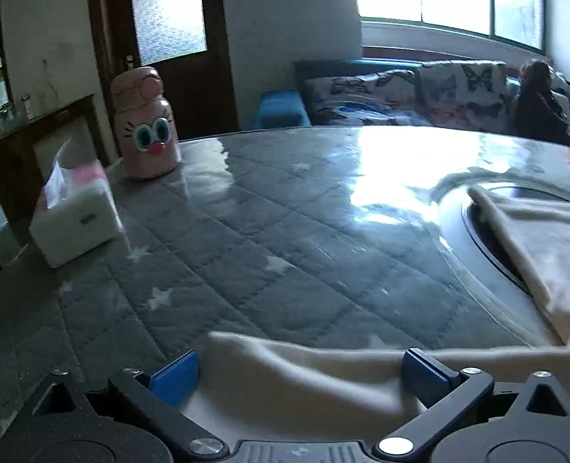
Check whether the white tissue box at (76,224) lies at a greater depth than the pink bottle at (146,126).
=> no
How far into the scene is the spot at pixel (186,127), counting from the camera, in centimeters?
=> 205.8 cm
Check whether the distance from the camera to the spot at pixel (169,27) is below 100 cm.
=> no
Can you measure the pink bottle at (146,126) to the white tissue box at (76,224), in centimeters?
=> 17.1 cm
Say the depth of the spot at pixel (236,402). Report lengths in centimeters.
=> 13.0 cm
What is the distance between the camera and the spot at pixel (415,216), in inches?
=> 10.7 in
